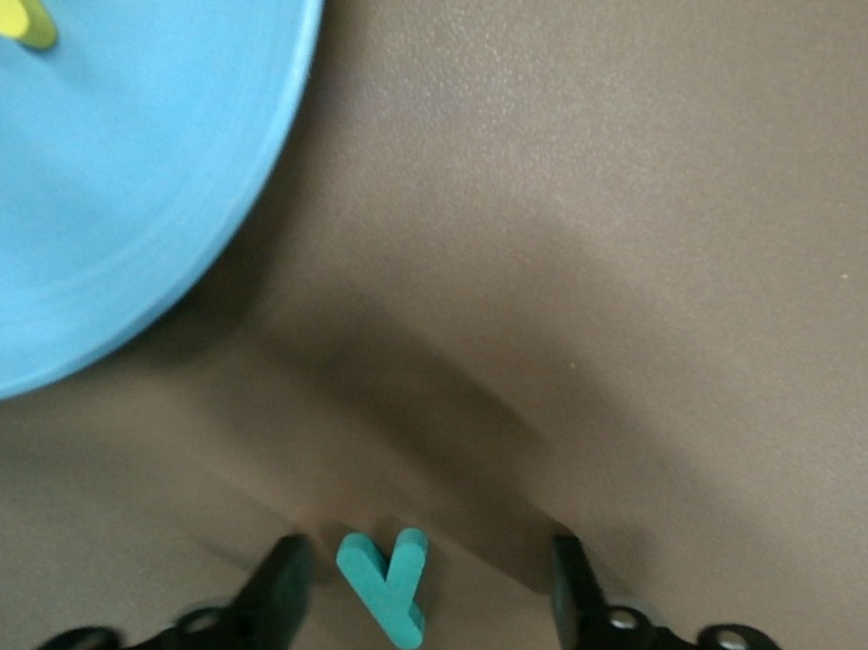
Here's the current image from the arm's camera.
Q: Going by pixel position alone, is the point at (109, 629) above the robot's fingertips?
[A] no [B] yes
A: A
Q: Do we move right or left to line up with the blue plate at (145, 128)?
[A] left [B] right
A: A
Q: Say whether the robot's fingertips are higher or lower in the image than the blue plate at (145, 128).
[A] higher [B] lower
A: B
